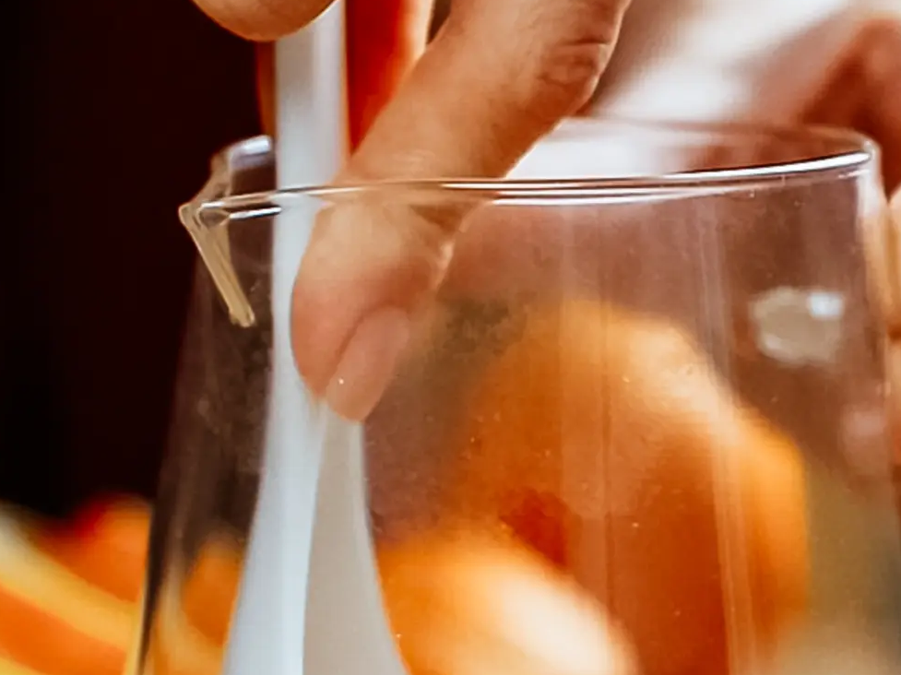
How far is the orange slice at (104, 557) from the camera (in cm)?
60.7
